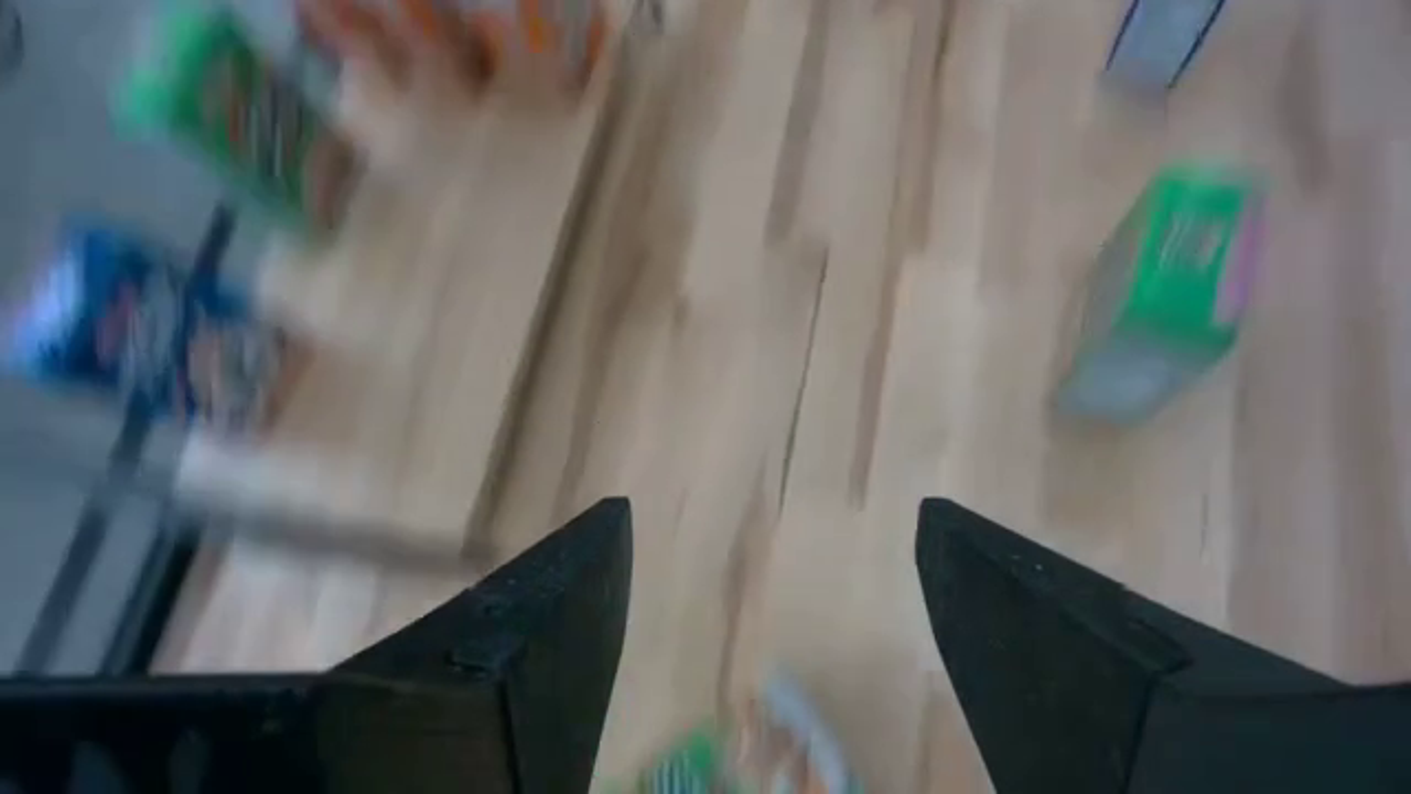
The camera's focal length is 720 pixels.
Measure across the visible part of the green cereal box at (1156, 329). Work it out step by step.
True span ~ 12.4 cm
Edges: (1129, 422), (1204, 166)
Span in the image = sqrt((1204 - 1129)**2 + (422 - 166)**2) = 267 px
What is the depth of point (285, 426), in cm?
41.7
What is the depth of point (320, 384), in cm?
42.2
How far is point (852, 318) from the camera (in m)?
0.424
